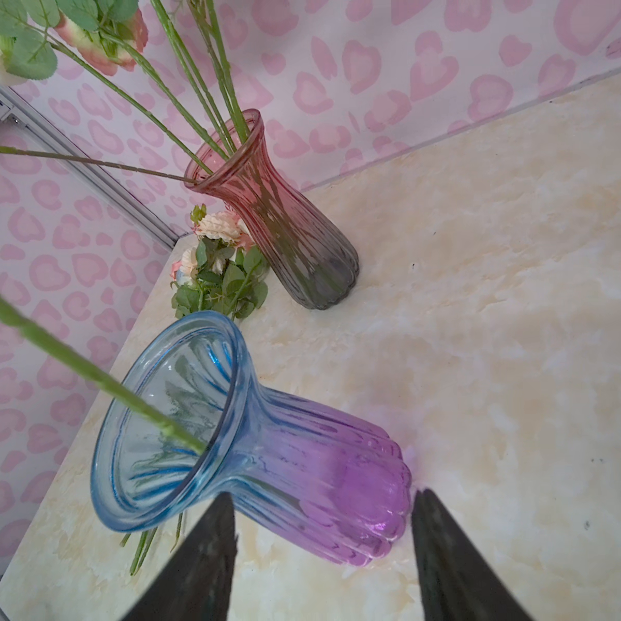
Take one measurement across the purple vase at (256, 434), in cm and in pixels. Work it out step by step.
True span ≈ 21.3 cm
Edges: (107, 413), (400, 455)
Span in pixels = sqrt((400 - 107)^2 + (455 - 413)^2) = 296 px
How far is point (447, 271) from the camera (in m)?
0.386
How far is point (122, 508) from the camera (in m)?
0.152
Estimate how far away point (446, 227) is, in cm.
41.9
